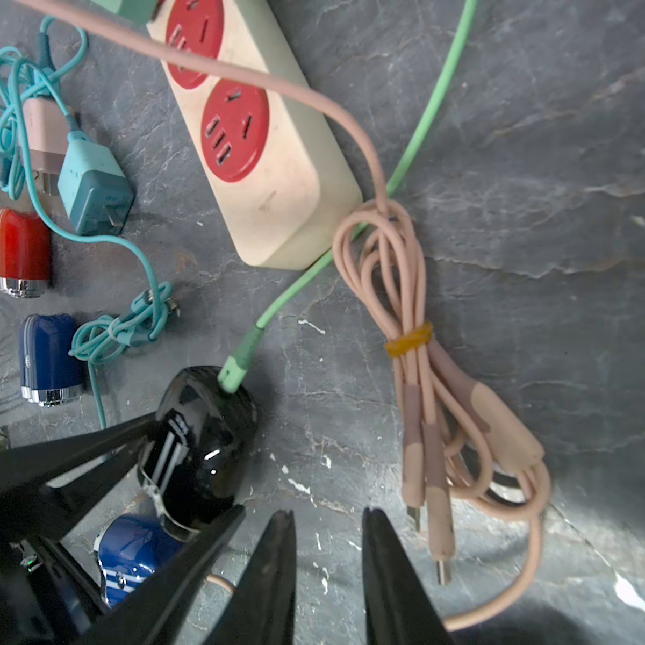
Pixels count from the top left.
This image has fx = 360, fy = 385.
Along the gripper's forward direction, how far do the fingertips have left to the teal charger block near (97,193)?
0.166 meters
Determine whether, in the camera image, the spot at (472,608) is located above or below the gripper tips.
below
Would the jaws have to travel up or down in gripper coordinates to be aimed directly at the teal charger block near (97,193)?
up
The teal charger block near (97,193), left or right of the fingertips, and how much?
0.142 meters left
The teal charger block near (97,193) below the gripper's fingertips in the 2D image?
no
